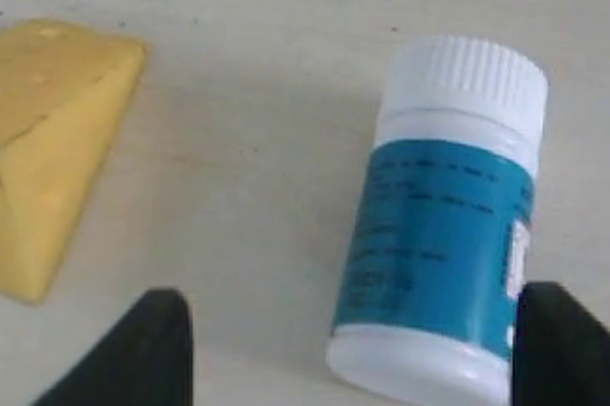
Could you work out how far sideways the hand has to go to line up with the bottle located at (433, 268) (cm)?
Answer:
right by 1.5 centimeters
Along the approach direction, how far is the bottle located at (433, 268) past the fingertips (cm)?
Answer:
roughly 4.7 centimeters
